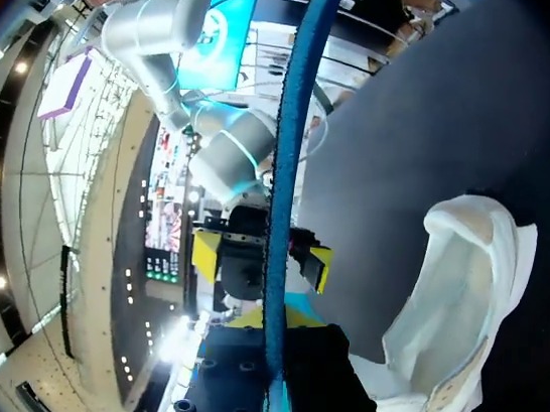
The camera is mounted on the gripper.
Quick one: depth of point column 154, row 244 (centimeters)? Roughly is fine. 639 centimeters
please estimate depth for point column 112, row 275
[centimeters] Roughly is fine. 454 centimeters
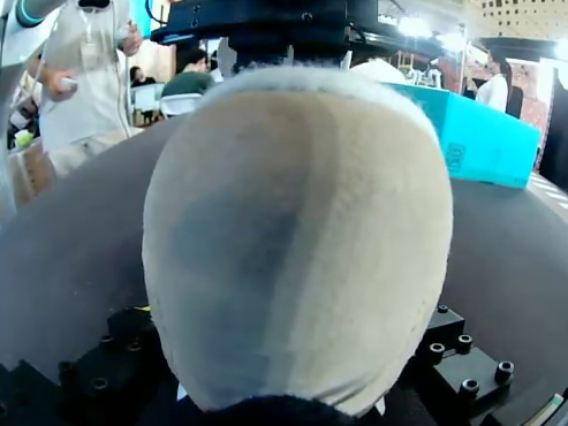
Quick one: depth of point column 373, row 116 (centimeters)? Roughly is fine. 4 centimeters
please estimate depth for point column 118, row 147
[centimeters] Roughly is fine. 43 centimeters
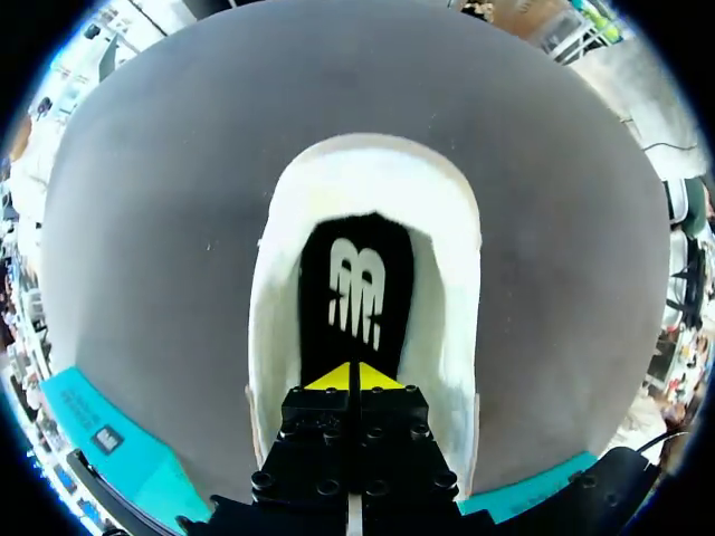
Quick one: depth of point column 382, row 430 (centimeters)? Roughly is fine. 6 centimeters
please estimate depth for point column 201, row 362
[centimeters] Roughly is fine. 17 centimeters
